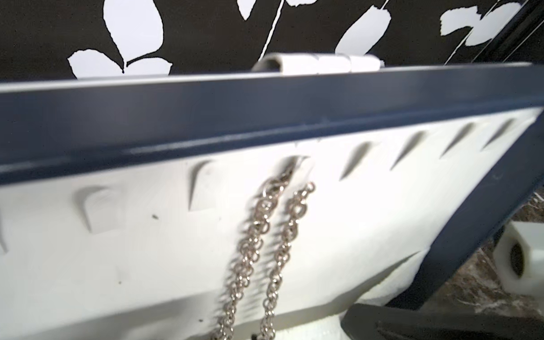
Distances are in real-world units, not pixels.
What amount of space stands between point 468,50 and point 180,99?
0.720 metres

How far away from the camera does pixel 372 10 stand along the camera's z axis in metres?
0.489

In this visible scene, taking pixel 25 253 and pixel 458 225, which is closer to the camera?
pixel 25 253

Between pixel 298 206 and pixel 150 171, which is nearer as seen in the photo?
pixel 150 171

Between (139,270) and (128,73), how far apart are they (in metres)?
0.385

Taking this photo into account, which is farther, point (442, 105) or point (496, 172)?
point (496, 172)

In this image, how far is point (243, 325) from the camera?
0.136m

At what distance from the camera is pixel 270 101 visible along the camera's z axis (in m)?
0.072

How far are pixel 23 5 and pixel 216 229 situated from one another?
37.8cm

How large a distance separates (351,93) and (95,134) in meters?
0.064

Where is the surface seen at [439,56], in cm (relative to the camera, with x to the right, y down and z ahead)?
(29.2, -19.0, 63.2)

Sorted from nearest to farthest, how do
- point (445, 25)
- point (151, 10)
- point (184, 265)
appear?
point (184, 265) < point (151, 10) < point (445, 25)

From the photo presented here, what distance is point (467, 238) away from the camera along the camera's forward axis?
173 mm

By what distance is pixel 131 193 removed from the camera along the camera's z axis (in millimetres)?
63

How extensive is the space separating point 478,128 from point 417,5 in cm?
47.4

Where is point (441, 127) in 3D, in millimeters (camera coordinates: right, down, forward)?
(50, -12, 107)

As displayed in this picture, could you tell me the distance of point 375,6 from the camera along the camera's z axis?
19.14 inches

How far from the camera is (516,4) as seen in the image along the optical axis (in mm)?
615

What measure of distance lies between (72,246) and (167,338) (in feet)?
0.230

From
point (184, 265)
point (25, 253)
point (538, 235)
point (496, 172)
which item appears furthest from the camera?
point (538, 235)

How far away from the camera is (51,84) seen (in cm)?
5.3

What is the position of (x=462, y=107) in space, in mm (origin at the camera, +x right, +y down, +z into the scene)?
(52, -16, 99)

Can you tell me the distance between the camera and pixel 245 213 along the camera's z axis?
8.8 cm
